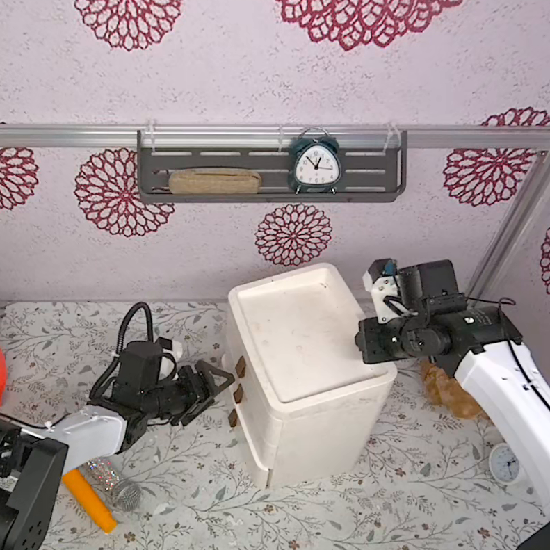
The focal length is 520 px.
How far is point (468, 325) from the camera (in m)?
0.57
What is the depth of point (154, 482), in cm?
94.7
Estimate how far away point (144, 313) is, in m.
0.85
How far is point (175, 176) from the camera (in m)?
0.90
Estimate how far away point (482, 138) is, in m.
0.95
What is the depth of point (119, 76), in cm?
88.3
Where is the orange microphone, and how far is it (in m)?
(80, 486), 0.920 m
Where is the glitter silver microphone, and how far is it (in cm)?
(119, 496), 88.6 cm
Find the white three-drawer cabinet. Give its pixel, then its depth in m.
(312, 403), 0.760 m
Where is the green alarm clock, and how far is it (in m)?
(316, 163), 0.915 m
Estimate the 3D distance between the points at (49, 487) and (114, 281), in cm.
78.4
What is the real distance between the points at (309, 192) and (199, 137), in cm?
22.4
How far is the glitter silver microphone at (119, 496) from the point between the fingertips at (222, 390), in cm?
25.6
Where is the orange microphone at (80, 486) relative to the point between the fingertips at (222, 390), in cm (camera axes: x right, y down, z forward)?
-25.4, 17.0, -1.2
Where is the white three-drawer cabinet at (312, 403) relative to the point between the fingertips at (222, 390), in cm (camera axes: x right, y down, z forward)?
12.6, 0.7, -17.2
